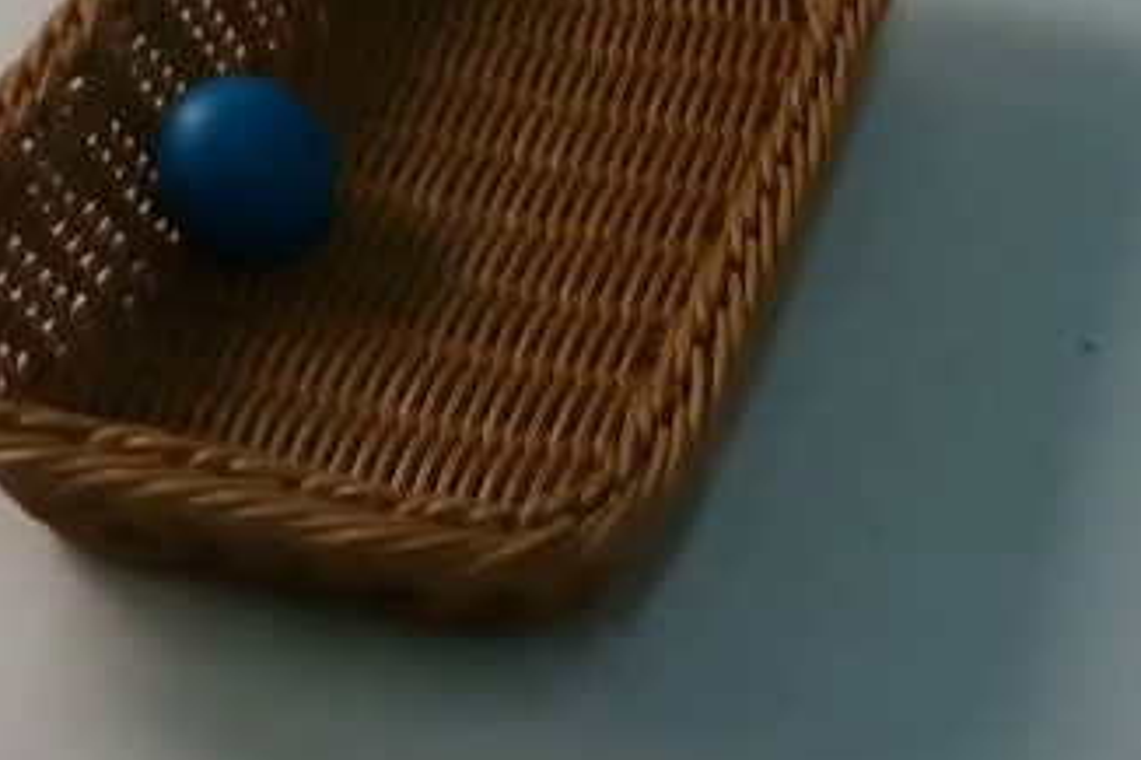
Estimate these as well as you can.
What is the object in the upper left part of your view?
It is a blue ball.
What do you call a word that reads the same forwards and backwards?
A word that reads the same both ways is called a palindrome.
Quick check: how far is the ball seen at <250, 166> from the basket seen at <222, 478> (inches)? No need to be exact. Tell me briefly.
Just about 5 inches.
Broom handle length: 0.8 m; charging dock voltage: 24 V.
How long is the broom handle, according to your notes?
0.8 m
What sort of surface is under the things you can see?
A plain, pale surface
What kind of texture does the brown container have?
A woven wicker texture
